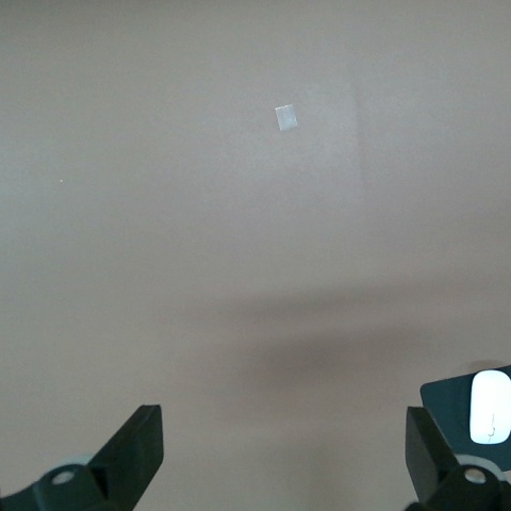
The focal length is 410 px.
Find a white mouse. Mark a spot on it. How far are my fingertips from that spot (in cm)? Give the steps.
Where the fingertips would meet: at (285, 416), depth ≈ 16.4 cm
White mouse: at (491, 419), depth ≈ 57.7 cm
Forward = object depth − fingertip depth = 57.7 − 16.4 = 41.3 cm
Right of the fingertips ≈ 26.4 cm
Down from the fingertips ≈ 16.3 cm
Distance = √(forward² + right² + down²) = √(41.3² + 26.4² + 16.3²) = 51.7 cm
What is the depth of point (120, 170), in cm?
57.0
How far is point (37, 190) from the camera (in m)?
0.58
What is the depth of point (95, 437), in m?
0.63
